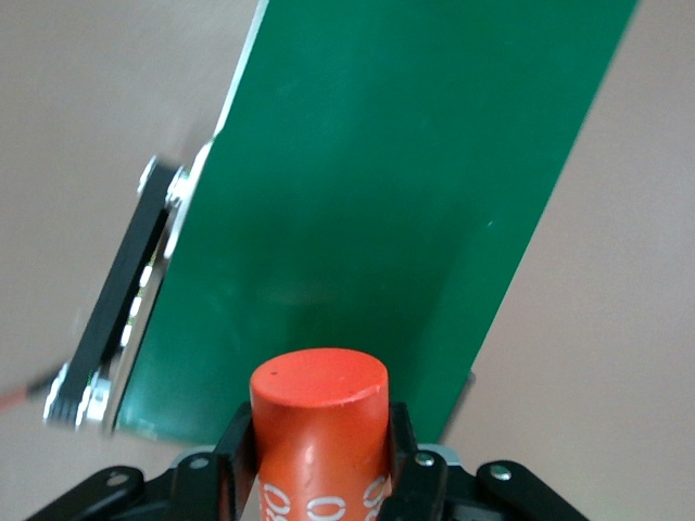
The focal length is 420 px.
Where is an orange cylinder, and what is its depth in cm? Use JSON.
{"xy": [320, 429], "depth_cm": 12.2}
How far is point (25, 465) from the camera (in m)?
0.249
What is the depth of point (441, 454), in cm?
13.2
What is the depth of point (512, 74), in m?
0.178
